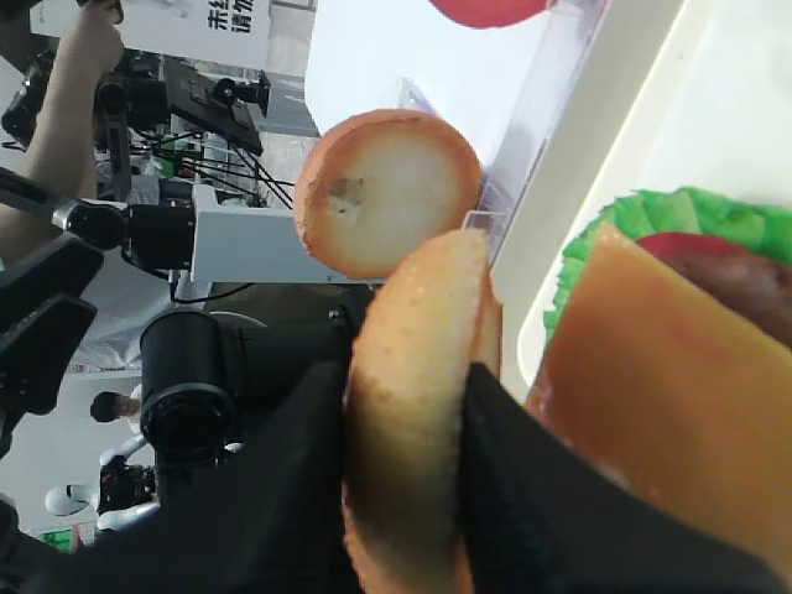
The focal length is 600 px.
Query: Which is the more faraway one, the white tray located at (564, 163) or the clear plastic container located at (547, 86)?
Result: clear plastic container
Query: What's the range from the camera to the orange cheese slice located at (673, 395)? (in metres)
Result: 0.145
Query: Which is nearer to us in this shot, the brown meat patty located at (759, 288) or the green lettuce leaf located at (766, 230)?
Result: brown meat patty
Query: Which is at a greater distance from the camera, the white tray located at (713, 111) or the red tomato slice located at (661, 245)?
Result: white tray
